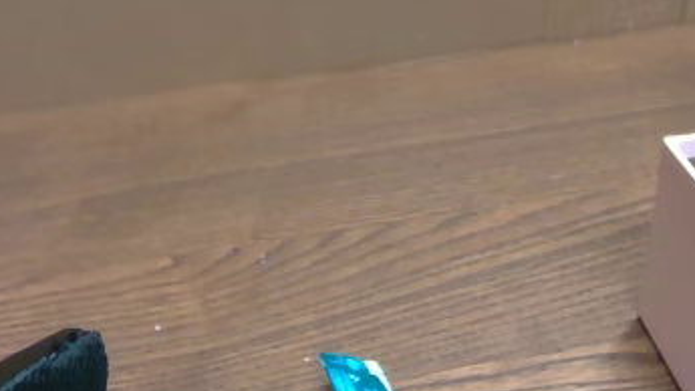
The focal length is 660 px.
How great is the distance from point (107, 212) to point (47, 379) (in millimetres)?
390

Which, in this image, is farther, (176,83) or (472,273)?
(176,83)

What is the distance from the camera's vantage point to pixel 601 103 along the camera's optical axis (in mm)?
498

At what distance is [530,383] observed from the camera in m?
0.297

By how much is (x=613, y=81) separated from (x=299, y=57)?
0.280 meters

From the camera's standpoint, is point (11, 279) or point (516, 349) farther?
point (11, 279)

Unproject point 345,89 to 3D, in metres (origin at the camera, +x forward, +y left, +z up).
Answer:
(0.573, 0.001, 0.093)

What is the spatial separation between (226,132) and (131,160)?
73 millimetres

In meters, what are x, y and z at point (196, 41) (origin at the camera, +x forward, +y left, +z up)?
(0.587, 0.132, 0.137)

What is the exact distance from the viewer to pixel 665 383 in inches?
11.20

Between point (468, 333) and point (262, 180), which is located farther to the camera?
point (262, 180)

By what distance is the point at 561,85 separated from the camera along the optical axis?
53.2 cm

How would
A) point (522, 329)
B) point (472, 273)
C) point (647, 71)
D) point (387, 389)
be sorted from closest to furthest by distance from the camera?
point (387, 389) → point (522, 329) → point (472, 273) → point (647, 71)

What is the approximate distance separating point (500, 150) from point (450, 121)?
0.057 m

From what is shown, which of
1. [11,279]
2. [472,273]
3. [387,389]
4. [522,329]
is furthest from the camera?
[11,279]

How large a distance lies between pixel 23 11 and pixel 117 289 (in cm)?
30.4

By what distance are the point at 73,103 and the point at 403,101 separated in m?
0.302

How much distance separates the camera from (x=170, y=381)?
32.9cm

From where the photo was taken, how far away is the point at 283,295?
14.48 inches

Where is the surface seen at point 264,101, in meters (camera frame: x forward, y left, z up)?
(0.573, 0.070, 0.082)

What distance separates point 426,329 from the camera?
33.2 cm

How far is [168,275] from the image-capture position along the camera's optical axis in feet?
1.295

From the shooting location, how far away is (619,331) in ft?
1.024
